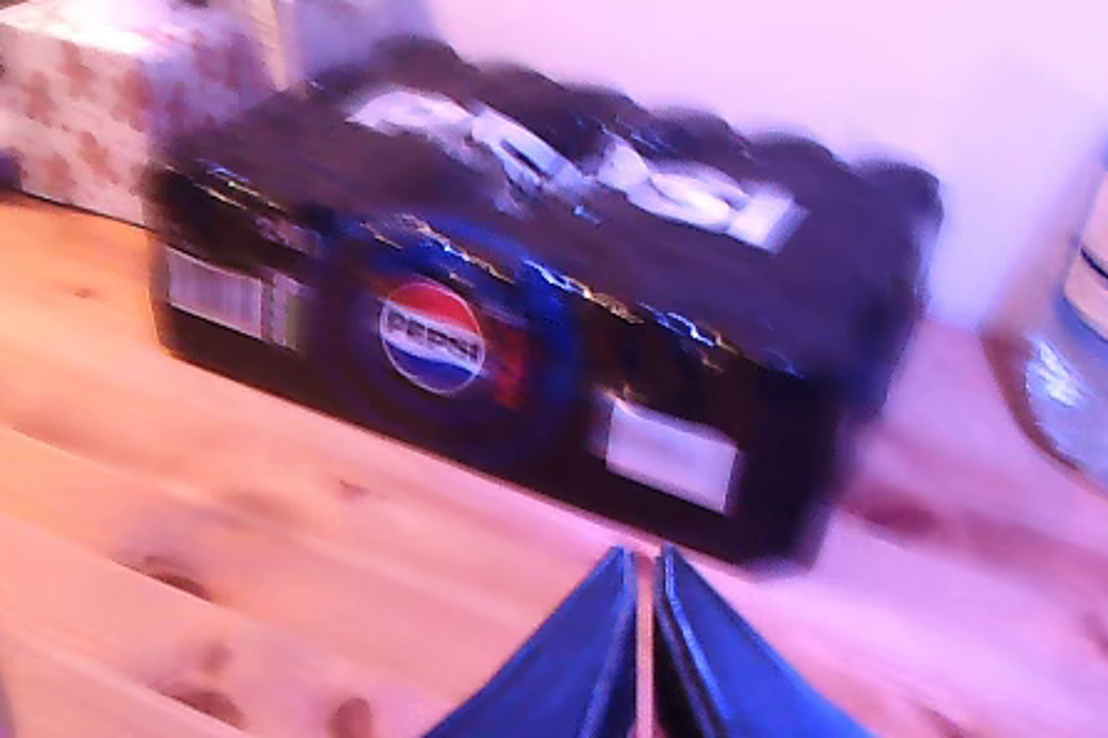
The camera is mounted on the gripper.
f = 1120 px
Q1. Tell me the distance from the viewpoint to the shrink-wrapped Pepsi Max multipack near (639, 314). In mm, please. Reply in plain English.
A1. Close to 497 mm.

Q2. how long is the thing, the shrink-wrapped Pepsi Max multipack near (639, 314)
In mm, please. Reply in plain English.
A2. Estimated 385 mm.

